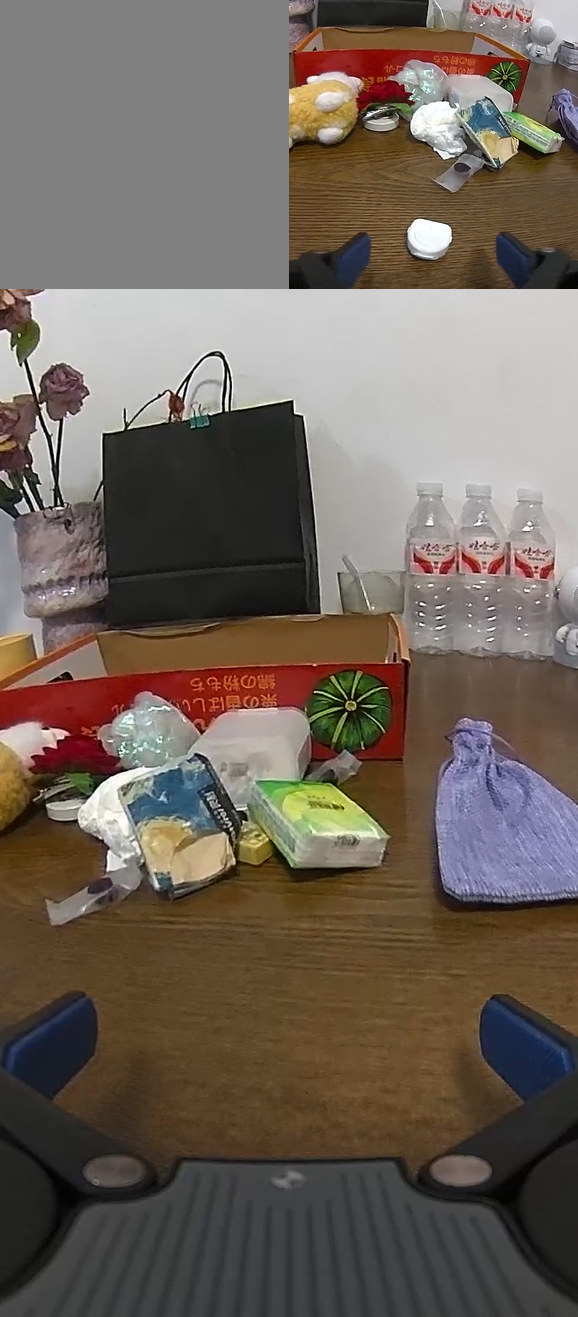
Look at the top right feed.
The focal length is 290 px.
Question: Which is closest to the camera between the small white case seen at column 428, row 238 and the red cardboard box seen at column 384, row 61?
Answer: small white case

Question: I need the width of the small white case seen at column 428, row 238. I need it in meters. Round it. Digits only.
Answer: 0.03

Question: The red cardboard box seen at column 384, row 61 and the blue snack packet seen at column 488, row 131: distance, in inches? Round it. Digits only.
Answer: 7

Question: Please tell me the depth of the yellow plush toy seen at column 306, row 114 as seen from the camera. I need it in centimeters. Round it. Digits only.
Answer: 24

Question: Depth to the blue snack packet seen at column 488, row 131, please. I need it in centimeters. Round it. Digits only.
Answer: 26

